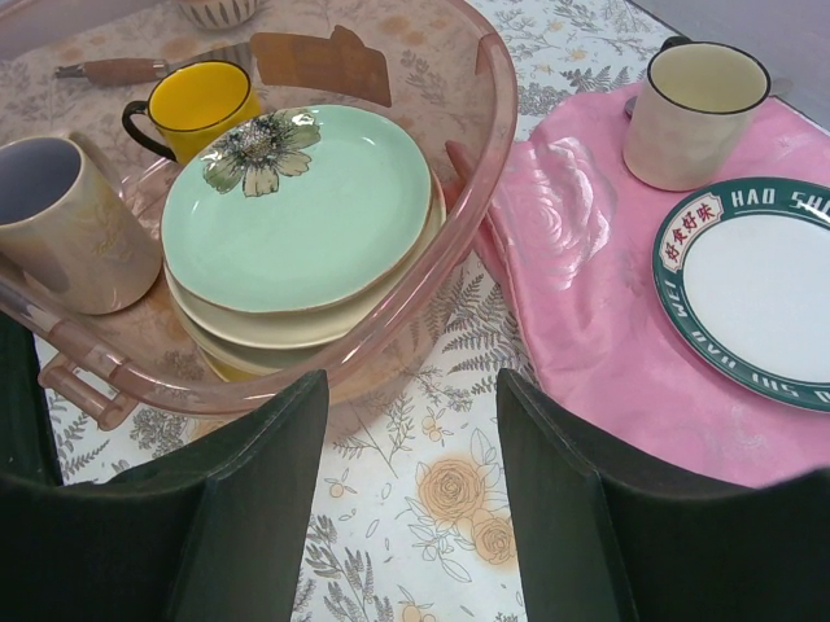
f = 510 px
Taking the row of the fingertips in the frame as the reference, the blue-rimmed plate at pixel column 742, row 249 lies above it.
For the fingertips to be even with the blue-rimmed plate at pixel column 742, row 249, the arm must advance 21.6 cm.
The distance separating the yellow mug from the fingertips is 39.8 cm.
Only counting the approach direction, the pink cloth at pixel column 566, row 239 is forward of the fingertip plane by 23.5 cm.
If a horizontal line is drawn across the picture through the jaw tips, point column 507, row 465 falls below it.
